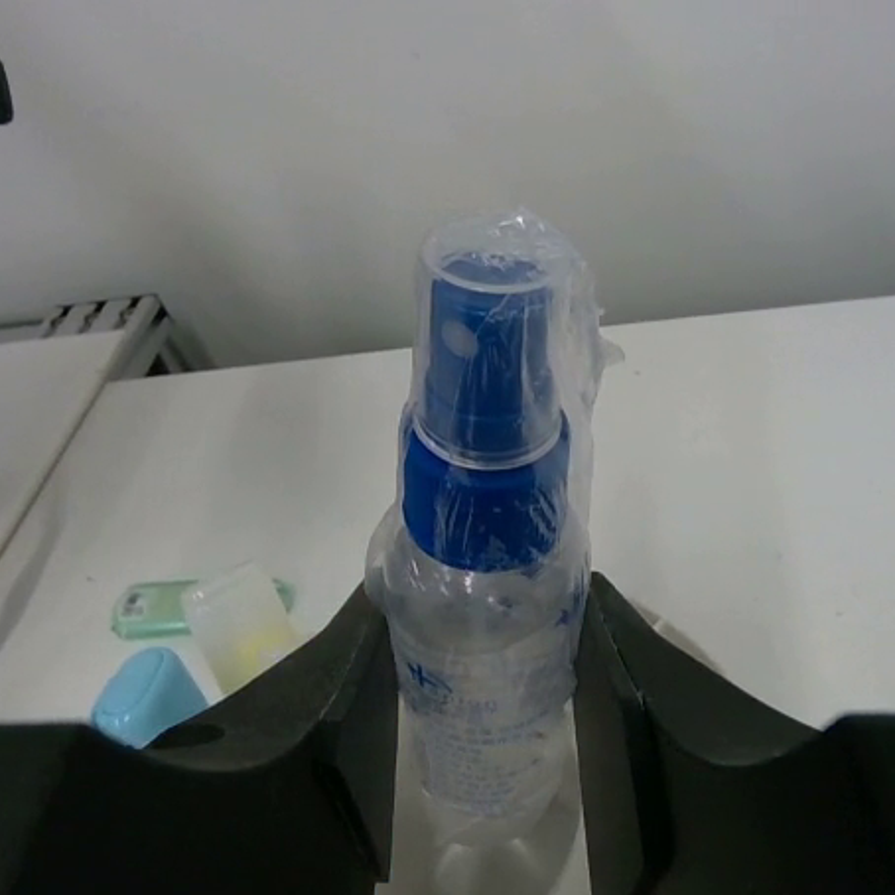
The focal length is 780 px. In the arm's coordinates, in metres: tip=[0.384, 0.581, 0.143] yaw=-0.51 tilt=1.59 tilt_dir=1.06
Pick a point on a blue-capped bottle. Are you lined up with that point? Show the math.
Blue-capped bottle: at (478, 576)
Where the gripper would land, going straight down: (581, 847)
Error right in the picture ≈ 0.006 m (as if seen from straight overhead; perspective puts the point's pixel left of the landing spot)
Error up in the picture ≈ -0.022 m (as if seen from straight overhead; perspective puts the point's pixel above the landing spot)
Picture right, in the arm's axes = (cos(yaw), sin(yaw)) = (cos(-0.51), sin(-0.51)) = (0.873, -0.488)
Picture up, in the arm's axes = (-sin(yaw), cos(yaw)) = (0.488, 0.873)
Move = error right · picture right + error up · picture up = 0.006 · (0.873, -0.488) + (-0.022) · (0.488, 0.873) = (-0.005, -0.022) m
New position = tip + move = (0.384, 0.581) + (-0.005, -0.022) = (0.379, 0.559) m
Length of the move = √((-0.005)² + (-0.022)²) = 0.023 m
Lined up (within 0.02 m)? 0.023 ≥ 0.02, so no
